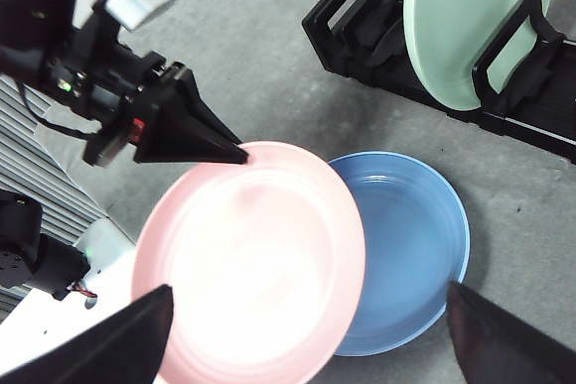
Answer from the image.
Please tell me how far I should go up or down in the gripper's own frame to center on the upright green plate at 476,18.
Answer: 7.0 centimetres up.
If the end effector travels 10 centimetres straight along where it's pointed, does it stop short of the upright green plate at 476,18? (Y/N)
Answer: Y.
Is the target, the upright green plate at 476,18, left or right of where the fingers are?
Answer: Right.
